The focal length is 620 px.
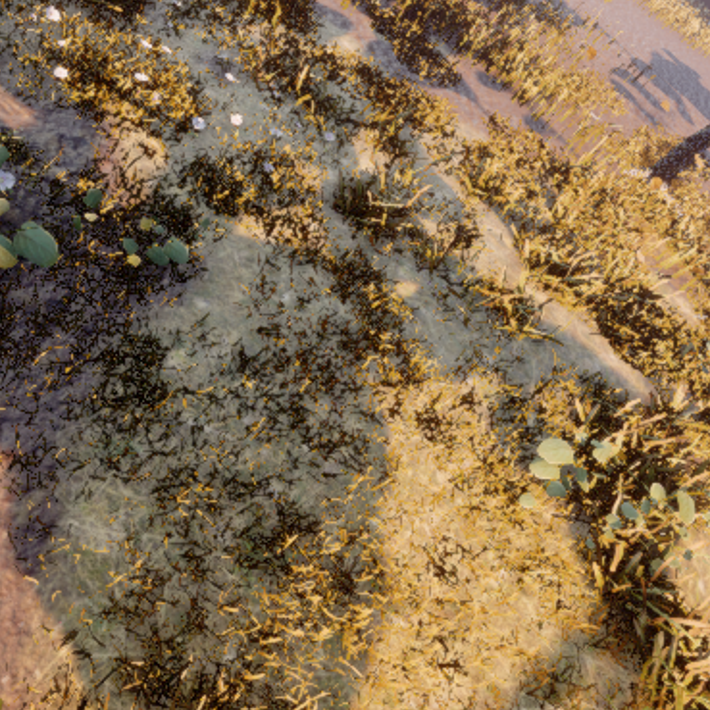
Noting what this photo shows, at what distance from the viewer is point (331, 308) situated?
1039 cm

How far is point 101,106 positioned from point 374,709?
9799mm

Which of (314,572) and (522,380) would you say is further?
(522,380)

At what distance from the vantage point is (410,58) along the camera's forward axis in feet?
60.0

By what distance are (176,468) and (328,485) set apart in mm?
2095

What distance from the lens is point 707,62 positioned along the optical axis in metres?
43.0

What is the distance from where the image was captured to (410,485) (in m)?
9.19

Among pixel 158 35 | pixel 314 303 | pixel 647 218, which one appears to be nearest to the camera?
pixel 314 303

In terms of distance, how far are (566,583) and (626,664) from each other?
3.38 ft

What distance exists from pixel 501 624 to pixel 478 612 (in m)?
0.63

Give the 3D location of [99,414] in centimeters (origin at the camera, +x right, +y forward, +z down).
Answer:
(-322, 764, 72)

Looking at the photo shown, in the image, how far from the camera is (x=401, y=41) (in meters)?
18.5

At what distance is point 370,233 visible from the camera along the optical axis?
38.9 ft

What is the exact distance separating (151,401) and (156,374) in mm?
546

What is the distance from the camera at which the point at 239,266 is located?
9921 mm

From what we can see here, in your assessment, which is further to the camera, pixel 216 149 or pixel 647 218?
pixel 647 218

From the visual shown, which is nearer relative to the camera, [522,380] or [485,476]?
[485,476]

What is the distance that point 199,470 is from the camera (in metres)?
7.98

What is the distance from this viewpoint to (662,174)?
72.4 ft

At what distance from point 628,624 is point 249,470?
549cm

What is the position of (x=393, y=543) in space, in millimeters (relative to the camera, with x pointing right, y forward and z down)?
(457, 8672, 2395)

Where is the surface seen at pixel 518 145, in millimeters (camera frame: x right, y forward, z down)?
(5008, 18776, -6528)

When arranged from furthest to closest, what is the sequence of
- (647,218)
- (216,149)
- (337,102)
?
(647,218) → (337,102) → (216,149)
